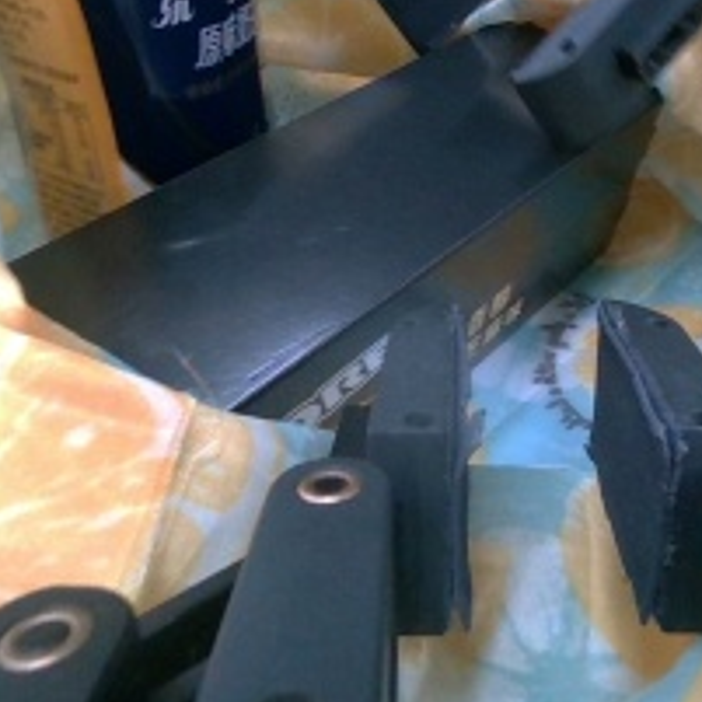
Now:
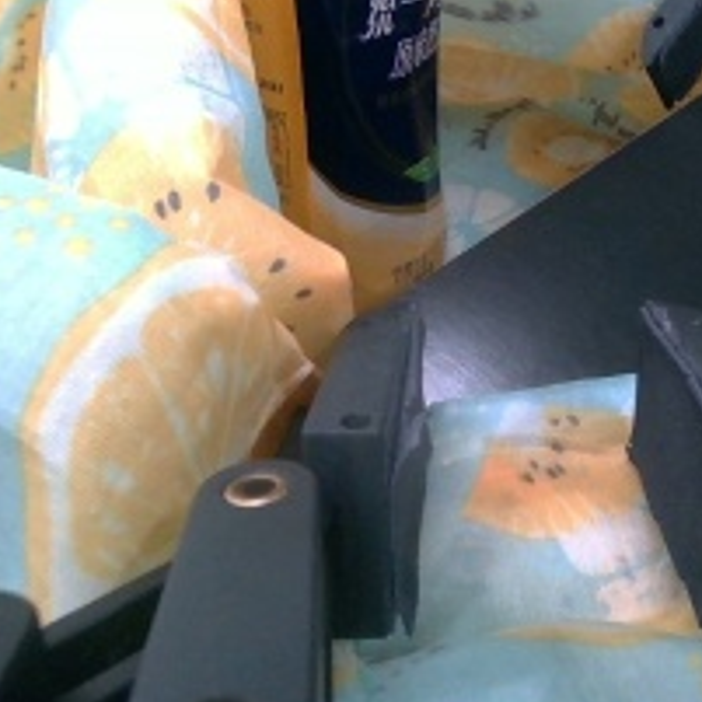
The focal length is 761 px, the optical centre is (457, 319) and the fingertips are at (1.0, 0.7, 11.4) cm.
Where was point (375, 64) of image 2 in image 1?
[177, 53]
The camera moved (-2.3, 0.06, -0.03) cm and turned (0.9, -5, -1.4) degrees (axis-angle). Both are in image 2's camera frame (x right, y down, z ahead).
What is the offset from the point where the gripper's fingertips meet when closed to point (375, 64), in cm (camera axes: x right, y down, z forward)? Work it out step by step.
Match in image 1: (177, 53)
Lens distortion: small
Without the rotation = (177, 53) rotated by (-0.9, 5, 1.4) degrees = (258, 68)
Parallax in x = 258 - 375 = -117 px
Pixels from centre = 258 - 457 = -199 px
Depth = (focal length × move right - pixels from centre × move ahead) / parallax = (761 × (-2.3) - (-199) × (-0.03)) / (-117) = (-1750.3 - 5.97) / (-117) = -1756.27 / (-117) = 15.0 cm
Right of the camera = (x - centre x) × depth / focal length = (375 - 457) × 15.0 / 761 = -1.6 cm
Down from the camera = (y - centre y) × depth / focal length = (64 - 319) × 15.0 / 761 = -5.0 cm
From the fingertips = (right, down, depth) - fingertips = (-1.6, -5.0, 15.0) - (1.0, 0.7, 11.4) = (-2.6, -5.7, 3.6) cm
Is that point where the fingertips would close? no
